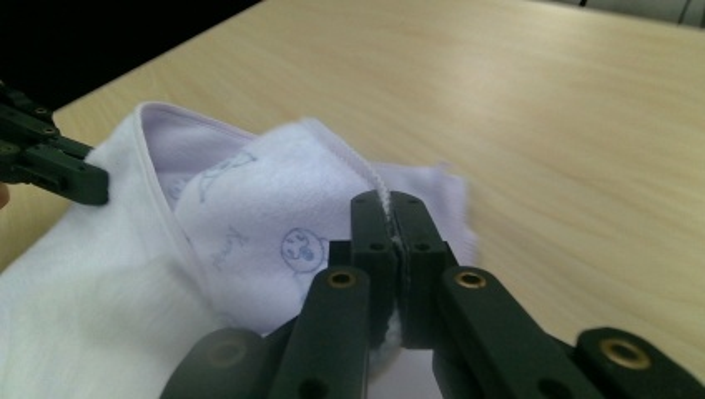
The distance between the lens and the surface at (112, 172) is 19.3 cm.
The estimated depth of the surface at (358, 241) from the camera is 8.2 cm.
The camera sees the surface at (373, 125) at a depth of 29.4 cm.
Along the camera's viewing axis, the surface at (679, 290) is 17.1 cm out.
In the depth comparison of the surface at (521, 178) and the surface at (421, 97), the closer one is the surface at (521, 178).
The distance from the camera to the surface at (20, 110) is 20.7 cm.
The surface at (112, 172) lies at a distance from the surface at (373, 125) of about 18.4 cm.
